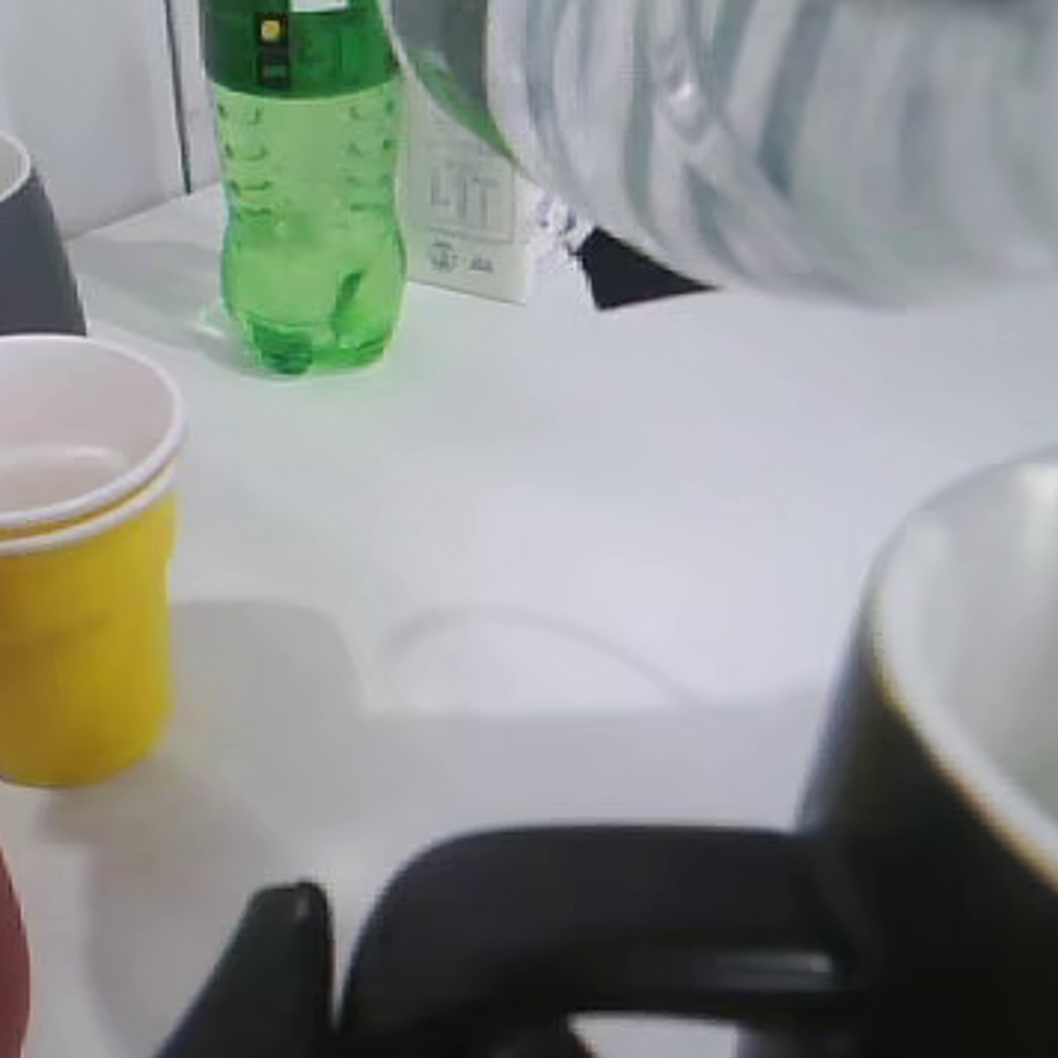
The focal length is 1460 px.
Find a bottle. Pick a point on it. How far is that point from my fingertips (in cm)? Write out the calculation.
Where the fingertips would meet: at (363, 990), depth: about 12.0 cm
Bottle: at (298, 57), depth: about 42.8 cm
Forward = object depth - fingertip depth = 42.8 - 12.0 = 30.8 cm
Right of the fingertips: about -1.3 cm
Down from the fingertips: about -19.1 cm
Distance = sqrt(forward^2 + right^2 + down^2) = sqrt(30.8^2 + (-1.3)^2 + (-19.1)^2) = 36.3 cm
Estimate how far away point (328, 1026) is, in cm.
9.6
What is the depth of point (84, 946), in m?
0.297
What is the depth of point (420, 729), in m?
0.346
